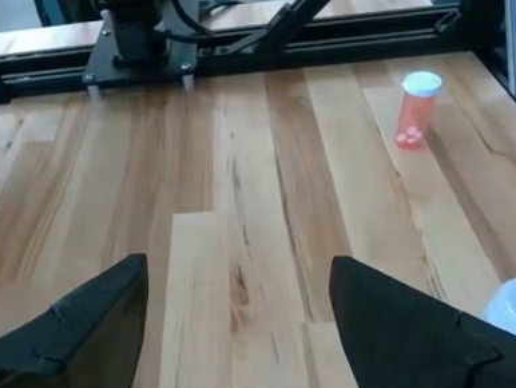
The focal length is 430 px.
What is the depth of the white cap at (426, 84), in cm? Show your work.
Physical size ≈ 2.9 cm
Endpoints: (403, 84), (441, 84)
Size in the image = 441 − 403 = 38 px
Depth = focal length × physical size / size in the image = 430 × 2.9 / 38 = 32.8 cm
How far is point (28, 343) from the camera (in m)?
0.062
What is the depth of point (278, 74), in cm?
49.4
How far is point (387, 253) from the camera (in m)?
0.312
